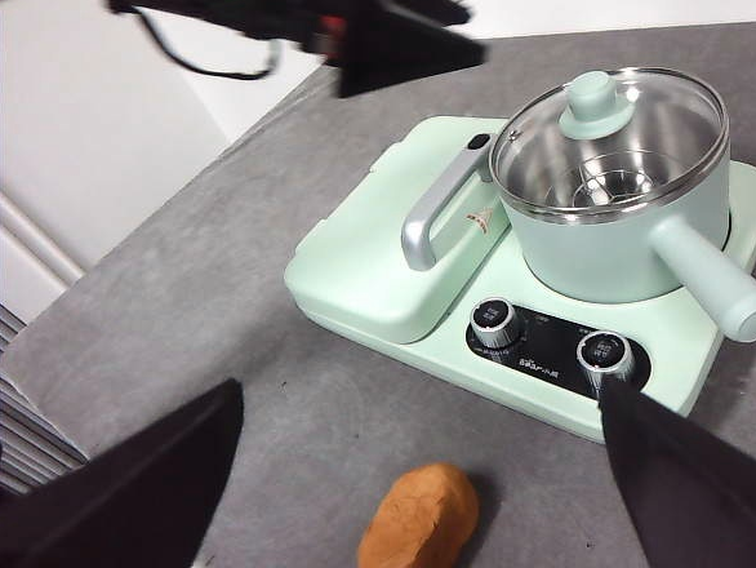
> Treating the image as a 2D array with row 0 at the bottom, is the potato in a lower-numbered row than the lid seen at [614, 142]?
yes
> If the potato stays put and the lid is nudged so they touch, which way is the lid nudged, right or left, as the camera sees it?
left
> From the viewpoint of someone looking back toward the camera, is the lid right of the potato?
no
